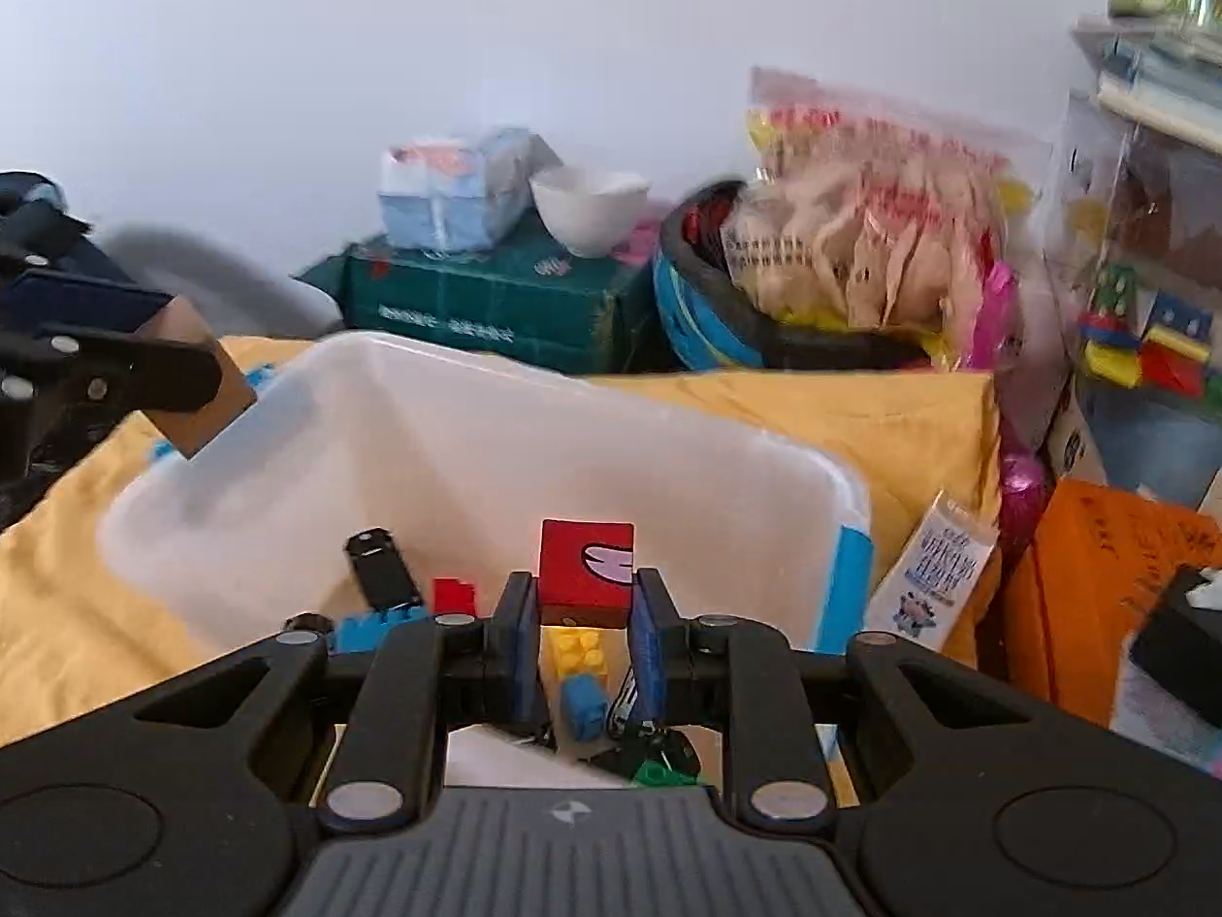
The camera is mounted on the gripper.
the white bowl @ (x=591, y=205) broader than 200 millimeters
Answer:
nope
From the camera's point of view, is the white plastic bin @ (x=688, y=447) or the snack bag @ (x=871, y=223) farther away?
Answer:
the snack bag
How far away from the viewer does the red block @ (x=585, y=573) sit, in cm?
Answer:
14.4 centimeters
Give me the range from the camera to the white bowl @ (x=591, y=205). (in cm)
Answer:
56.8 centimeters
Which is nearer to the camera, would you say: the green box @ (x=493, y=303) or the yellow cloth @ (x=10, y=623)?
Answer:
the yellow cloth
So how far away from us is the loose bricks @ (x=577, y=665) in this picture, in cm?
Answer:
33.6 centimeters
